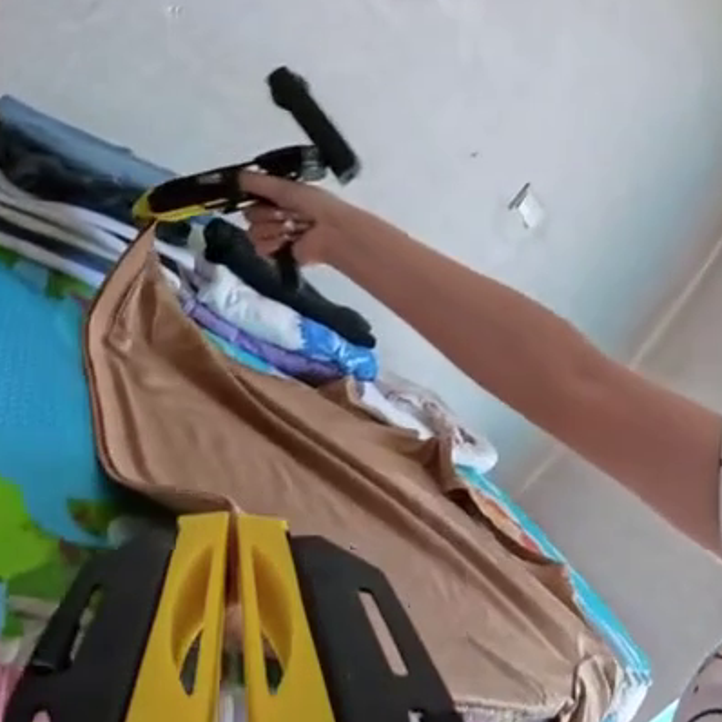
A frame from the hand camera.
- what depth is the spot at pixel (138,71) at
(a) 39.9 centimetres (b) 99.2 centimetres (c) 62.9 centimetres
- b
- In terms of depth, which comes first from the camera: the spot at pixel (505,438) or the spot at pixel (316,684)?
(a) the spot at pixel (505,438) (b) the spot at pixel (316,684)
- b
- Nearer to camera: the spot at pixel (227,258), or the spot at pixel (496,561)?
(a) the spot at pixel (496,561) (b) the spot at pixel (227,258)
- a
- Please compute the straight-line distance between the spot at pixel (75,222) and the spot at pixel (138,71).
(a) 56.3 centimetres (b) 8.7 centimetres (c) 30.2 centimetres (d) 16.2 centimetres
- a
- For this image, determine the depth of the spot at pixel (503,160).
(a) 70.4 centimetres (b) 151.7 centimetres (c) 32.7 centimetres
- b
